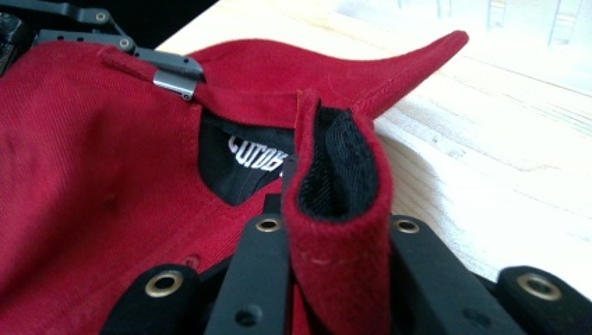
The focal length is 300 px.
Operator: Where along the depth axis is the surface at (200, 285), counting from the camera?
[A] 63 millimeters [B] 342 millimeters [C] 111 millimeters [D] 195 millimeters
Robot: A
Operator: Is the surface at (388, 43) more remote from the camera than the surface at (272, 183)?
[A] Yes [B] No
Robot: A
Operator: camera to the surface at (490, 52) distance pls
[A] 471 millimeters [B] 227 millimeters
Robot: B
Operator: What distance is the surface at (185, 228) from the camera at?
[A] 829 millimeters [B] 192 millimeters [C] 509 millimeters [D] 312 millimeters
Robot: B
